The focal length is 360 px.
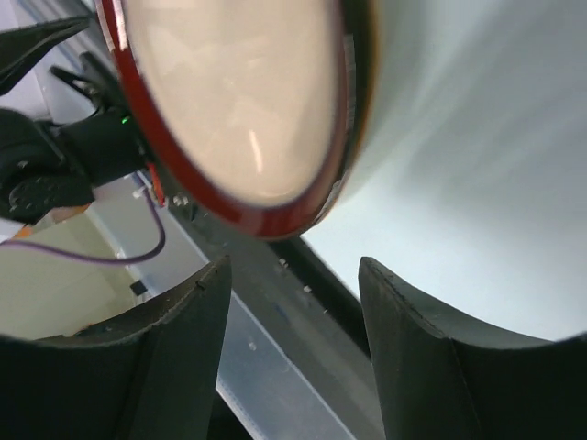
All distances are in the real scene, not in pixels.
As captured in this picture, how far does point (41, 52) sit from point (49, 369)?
237 mm

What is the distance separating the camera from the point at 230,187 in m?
0.243

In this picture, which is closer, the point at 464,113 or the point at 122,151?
the point at 464,113

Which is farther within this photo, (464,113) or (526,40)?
(464,113)

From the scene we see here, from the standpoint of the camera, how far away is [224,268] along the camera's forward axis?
134 mm

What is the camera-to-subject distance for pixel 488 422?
0.055 m

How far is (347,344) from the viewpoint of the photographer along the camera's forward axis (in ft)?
0.924

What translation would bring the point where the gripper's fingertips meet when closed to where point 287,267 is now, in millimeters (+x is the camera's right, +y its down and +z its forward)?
(-7, 19, 143)

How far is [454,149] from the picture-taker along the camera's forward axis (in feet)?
0.492

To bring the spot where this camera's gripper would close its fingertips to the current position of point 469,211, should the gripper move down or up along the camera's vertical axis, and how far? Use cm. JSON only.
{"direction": "up", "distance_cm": 2.2}

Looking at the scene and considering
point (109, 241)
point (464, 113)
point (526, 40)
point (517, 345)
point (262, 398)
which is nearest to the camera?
point (517, 345)

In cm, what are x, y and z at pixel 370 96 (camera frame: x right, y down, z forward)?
(3.2, -5.6, 16.0)

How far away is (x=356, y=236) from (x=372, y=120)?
7.4 cm

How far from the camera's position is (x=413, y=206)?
0.179 meters

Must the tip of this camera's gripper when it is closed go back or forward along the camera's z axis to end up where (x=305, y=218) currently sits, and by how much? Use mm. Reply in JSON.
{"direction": "forward", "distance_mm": 33}

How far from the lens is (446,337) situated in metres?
0.068

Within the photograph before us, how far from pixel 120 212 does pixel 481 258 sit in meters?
0.579

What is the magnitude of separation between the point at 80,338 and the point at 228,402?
27.86 inches

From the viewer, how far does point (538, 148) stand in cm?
12.7

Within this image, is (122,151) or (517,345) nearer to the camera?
(517,345)

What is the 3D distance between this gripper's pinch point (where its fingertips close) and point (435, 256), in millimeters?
79

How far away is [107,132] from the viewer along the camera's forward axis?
32.6cm

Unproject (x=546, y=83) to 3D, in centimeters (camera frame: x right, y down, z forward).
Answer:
(8.2, -4.6, 11.7)

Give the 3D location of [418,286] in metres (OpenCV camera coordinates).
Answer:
(0.068, 0.036, 0.201)

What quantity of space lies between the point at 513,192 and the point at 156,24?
21.8 cm

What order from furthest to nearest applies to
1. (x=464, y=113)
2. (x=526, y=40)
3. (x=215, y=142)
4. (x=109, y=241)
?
(x=109, y=241)
(x=215, y=142)
(x=464, y=113)
(x=526, y=40)

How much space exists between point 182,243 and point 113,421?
0.391m
